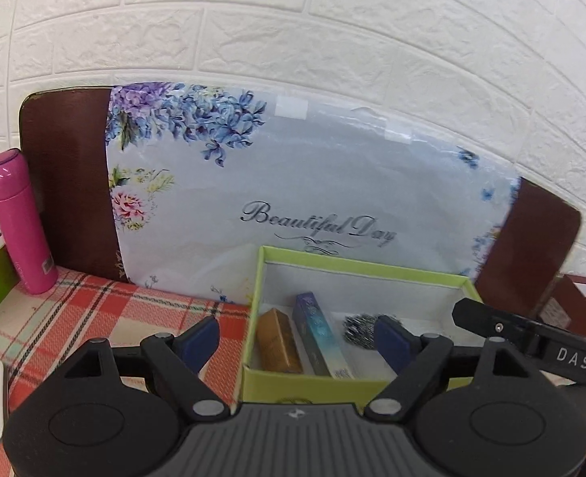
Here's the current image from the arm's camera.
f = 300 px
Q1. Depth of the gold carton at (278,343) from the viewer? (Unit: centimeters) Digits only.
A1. 28.2

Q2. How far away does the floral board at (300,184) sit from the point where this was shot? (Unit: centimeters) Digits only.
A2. 29.5

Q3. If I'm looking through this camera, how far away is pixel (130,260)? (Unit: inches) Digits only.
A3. 13.5

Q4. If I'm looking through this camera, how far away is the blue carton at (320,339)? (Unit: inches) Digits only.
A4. 11.6

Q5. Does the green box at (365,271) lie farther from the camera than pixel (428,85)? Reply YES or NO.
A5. YES

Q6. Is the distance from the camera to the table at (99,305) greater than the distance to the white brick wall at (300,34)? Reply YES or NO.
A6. YES

